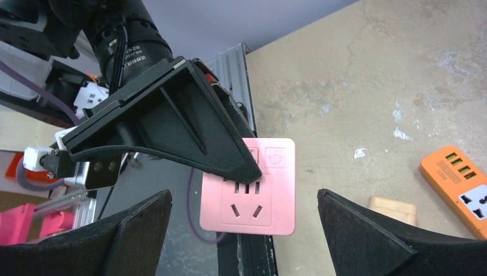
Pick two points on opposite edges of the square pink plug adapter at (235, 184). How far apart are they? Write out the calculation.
True size ≈ 5.8 cm
Edge pixels: (202, 183), (294, 187)
Apparent size = sqrt((294 - 202)^2 + (187 - 183)^2) = 92 px
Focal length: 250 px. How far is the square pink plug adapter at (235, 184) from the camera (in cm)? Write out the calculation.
Distance = focal length * true size / apparent size = 250 * 5.8 / 92 = 15.8 cm
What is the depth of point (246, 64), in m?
0.629
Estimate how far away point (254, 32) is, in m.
0.625
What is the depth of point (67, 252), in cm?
6.2
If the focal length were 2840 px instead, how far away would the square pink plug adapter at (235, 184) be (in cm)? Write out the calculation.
Distance = focal length * true size / apparent size = 2840 * 5.8 / 92 = 179.0 cm
